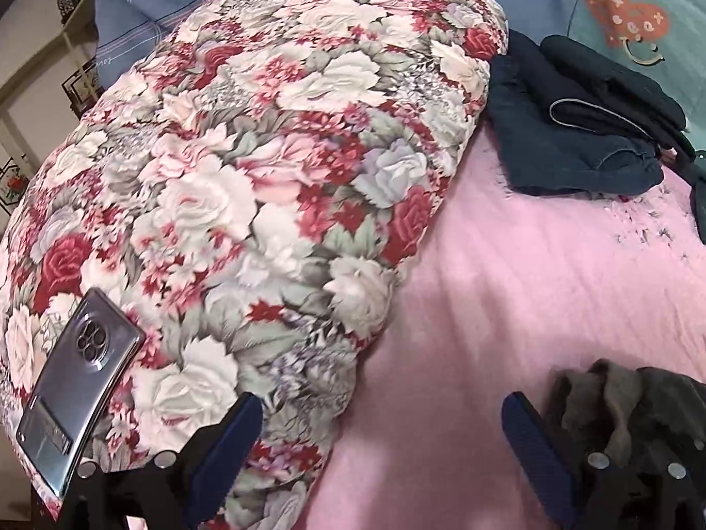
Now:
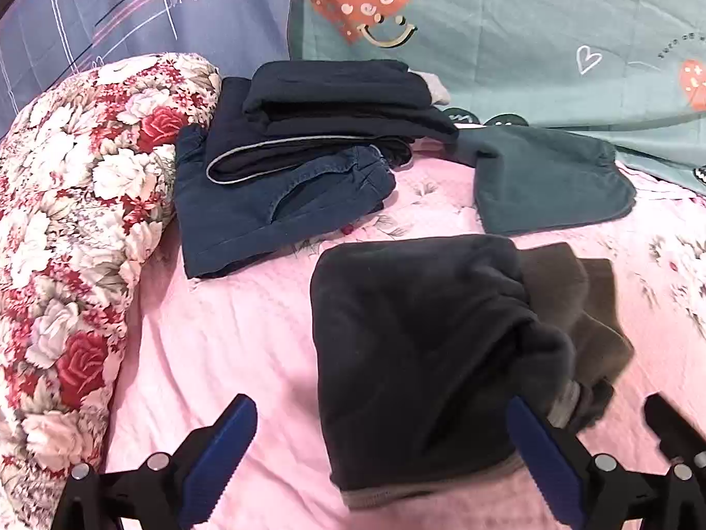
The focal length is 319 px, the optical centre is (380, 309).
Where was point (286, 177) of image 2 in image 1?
[601, 140]
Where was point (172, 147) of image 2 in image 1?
[488, 66]
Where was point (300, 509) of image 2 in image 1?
hidden
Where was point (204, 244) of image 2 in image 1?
[537, 162]
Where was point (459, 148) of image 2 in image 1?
[687, 168]
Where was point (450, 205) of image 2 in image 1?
[679, 208]
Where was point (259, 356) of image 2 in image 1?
[579, 271]
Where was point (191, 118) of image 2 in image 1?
[499, 50]
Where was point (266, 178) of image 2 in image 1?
[584, 132]
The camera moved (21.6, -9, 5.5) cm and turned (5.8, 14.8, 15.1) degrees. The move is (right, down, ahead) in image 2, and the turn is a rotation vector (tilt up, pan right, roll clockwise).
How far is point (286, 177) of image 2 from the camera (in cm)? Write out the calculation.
Match in image 1: (601, 140)
Lens distortion: too large to triangulate
Depth by eye ≈ 27.6 cm
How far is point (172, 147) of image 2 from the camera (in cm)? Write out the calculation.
Match in image 1: (488, 66)
Lens distortion: too large to triangulate
Depth by eye ≈ 27.5 cm
